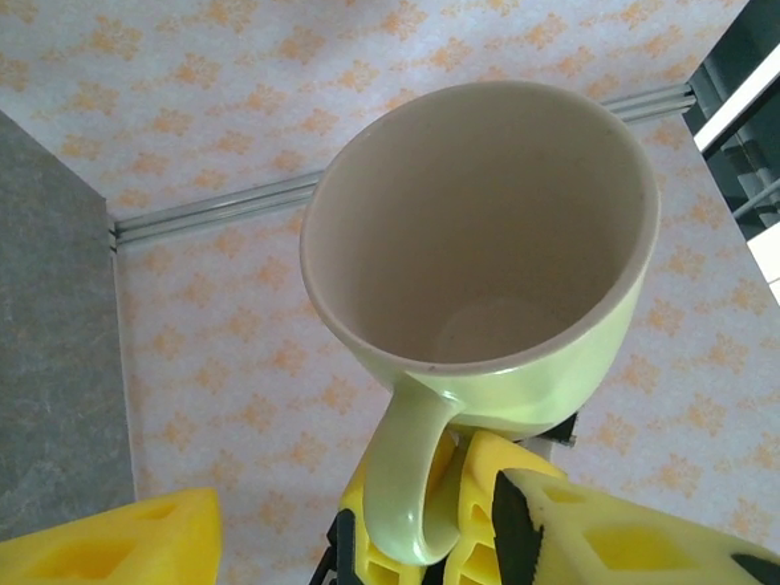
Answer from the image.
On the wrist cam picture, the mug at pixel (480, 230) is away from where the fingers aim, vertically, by 2 cm up.
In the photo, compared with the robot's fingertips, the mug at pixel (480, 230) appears higher.
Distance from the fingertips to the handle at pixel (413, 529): 3 cm.
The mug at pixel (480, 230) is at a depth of 17 cm.
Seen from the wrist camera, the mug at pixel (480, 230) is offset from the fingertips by 4 cm to the right.
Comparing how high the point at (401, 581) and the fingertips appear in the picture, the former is lower.
